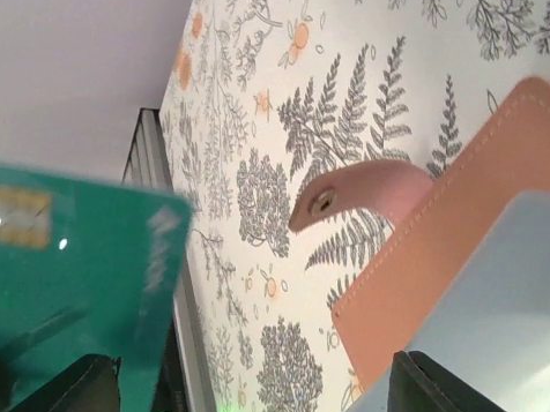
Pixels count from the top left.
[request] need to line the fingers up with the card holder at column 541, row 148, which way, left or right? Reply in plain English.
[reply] From what I can see, right.
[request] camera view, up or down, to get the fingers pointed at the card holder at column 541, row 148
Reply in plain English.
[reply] It's up.
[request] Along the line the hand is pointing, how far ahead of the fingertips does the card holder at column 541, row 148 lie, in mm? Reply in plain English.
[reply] Something like 38 millimetres.
